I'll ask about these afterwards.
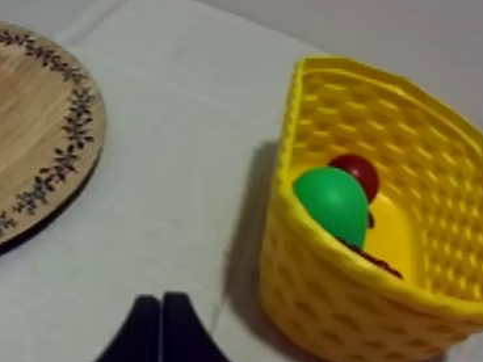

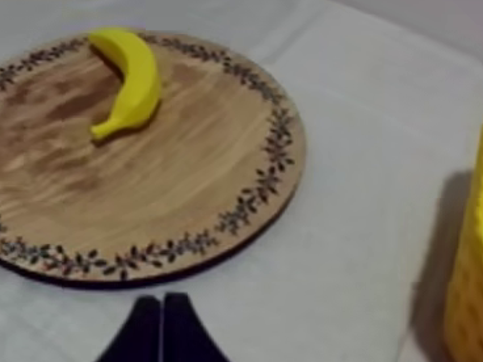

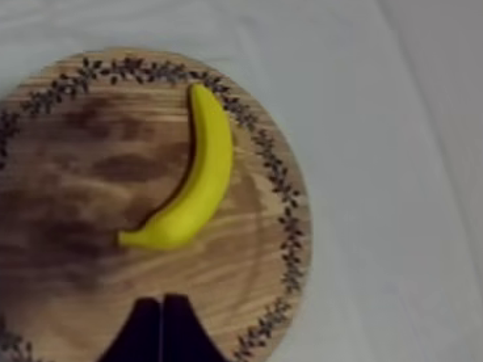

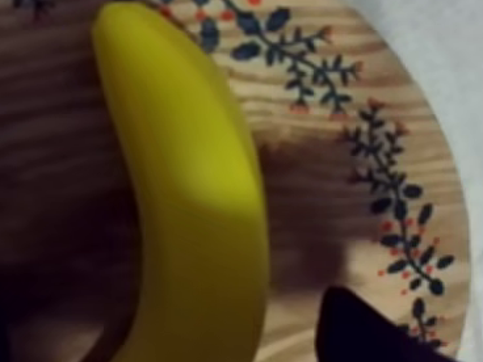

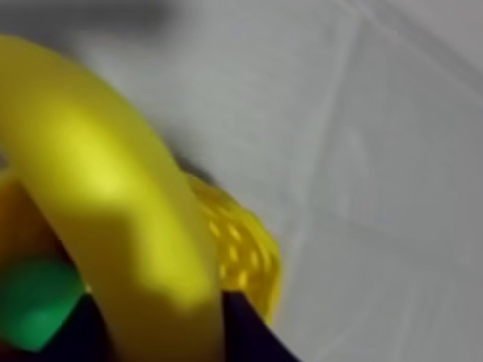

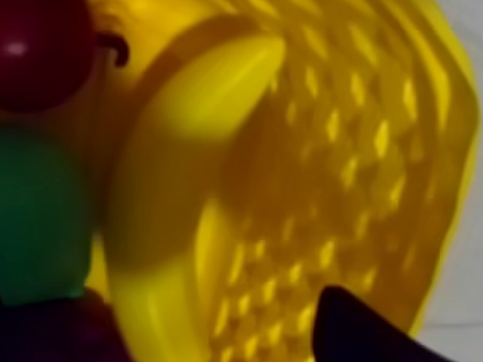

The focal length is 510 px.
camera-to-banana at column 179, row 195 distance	8 inches
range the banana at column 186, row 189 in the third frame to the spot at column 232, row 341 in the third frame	5 inches
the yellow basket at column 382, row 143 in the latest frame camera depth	6 inches
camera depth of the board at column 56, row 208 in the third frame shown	15 inches
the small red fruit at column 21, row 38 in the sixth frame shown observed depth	5 inches
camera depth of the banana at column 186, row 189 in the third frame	16 inches
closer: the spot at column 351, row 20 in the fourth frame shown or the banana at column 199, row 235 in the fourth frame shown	the banana at column 199, row 235 in the fourth frame shown
